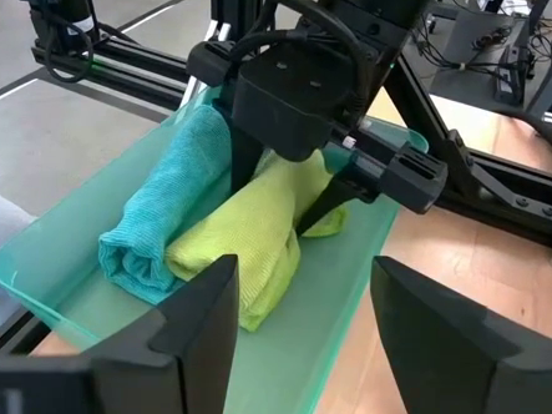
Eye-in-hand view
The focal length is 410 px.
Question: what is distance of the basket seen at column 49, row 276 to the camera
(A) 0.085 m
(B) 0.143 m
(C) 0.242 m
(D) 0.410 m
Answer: (C) 0.242 m

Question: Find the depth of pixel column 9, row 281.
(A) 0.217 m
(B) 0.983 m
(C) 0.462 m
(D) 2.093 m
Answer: (A) 0.217 m

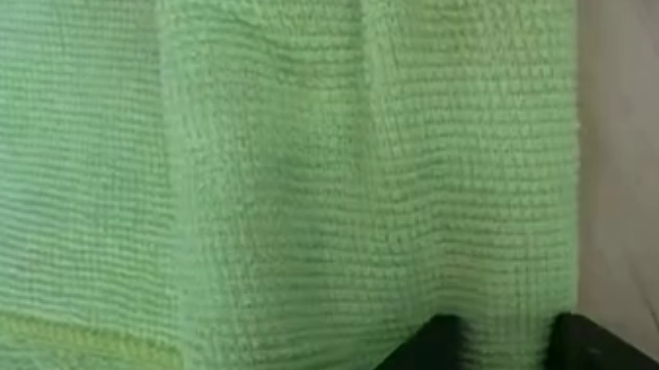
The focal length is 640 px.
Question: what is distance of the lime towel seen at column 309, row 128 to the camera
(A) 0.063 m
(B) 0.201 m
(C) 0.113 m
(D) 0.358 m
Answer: (C) 0.113 m

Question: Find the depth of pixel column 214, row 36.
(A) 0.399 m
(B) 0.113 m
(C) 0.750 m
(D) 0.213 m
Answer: (B) 0.113 m

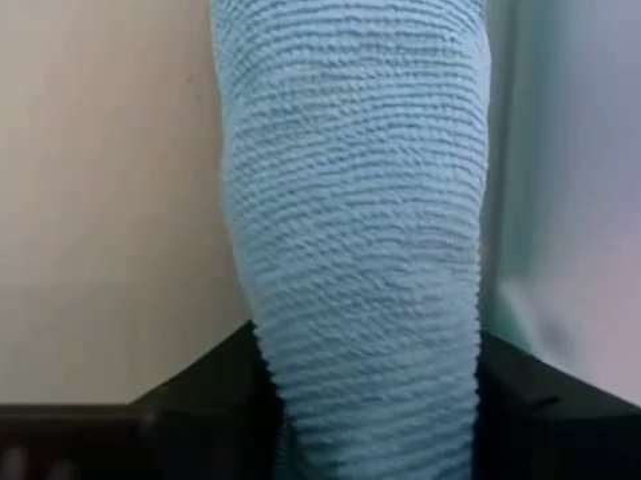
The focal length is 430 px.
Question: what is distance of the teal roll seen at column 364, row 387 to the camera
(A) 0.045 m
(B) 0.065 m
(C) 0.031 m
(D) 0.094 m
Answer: (B) 0.065 m

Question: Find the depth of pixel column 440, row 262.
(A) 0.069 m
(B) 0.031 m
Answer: (A) 0.069 m

